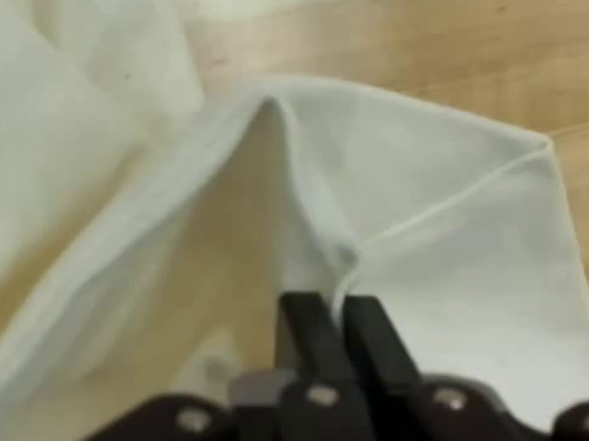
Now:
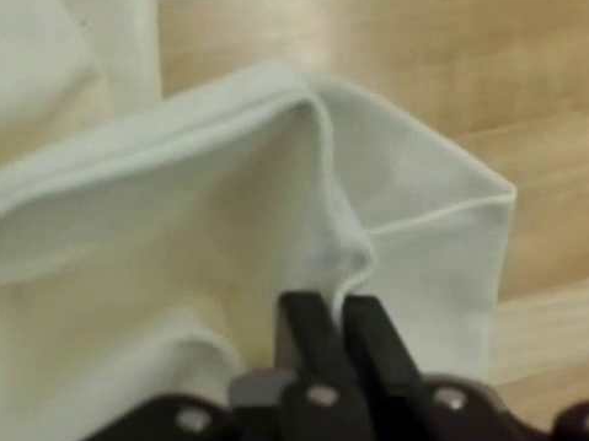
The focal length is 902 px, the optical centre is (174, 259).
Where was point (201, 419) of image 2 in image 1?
on the gripper
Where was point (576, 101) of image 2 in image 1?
out of view
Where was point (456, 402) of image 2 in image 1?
on the gripper
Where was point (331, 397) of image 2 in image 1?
on the gripper
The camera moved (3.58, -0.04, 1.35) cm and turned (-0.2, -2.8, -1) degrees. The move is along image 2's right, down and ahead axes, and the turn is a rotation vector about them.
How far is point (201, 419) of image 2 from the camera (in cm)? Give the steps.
Match in image 1: it moves with the camera, so can't triangulate
Depth ≈ 11.8 cm
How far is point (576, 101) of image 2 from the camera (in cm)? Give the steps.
Match in image 1: out of view, so can't triangulate
Depth ≈ 27.6 cm
